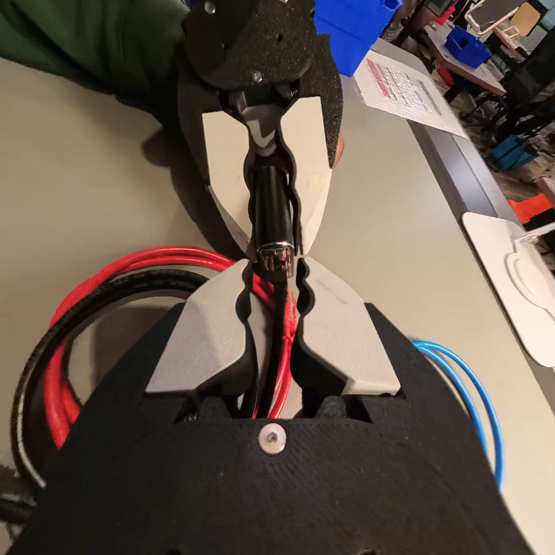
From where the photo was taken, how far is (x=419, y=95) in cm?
50.6

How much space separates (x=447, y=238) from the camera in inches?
12.62

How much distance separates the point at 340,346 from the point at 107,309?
5.83 inches

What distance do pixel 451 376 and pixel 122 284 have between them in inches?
10.96

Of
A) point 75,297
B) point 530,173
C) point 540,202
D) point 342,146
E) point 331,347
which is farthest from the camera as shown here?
point 530,173

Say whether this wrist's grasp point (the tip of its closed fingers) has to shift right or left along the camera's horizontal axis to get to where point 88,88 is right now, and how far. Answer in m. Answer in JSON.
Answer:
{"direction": "left", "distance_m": 0.172}

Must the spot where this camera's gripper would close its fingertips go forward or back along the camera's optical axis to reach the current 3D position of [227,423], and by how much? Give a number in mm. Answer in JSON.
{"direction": "back", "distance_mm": 92}

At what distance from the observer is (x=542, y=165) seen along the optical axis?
3.670 meters

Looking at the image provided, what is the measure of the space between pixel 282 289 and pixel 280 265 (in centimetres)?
1.4

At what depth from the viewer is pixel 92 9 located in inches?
6.90

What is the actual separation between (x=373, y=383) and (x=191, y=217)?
183 mm

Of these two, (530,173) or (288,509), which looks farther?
(530,173)

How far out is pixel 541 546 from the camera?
187 millimetres

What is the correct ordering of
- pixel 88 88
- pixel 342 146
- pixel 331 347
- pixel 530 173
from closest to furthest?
pixel 331 347 < pixel 342 146 < pixel 88 88 < pixel 530 173

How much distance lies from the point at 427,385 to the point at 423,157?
45.5 cm

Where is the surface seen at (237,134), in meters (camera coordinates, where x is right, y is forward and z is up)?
(-0.024, 0.139, 0.085)

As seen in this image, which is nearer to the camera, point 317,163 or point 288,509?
point 288,509

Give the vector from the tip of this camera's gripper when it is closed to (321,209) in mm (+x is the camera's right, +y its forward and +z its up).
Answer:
(29, 4, 35)

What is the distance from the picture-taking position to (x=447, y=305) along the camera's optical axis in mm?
265

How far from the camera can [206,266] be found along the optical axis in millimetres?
179

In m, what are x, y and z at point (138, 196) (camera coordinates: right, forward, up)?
(-0.112, 0.187, 0.065)

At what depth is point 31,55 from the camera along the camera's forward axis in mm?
191

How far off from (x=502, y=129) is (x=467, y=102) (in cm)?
80.7

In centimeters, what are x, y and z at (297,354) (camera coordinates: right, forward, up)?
(0.7, 7.8, -2.6)

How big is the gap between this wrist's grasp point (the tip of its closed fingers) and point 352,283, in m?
0.114

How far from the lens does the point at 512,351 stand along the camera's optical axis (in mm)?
272

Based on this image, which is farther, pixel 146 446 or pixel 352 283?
pixel 352 283
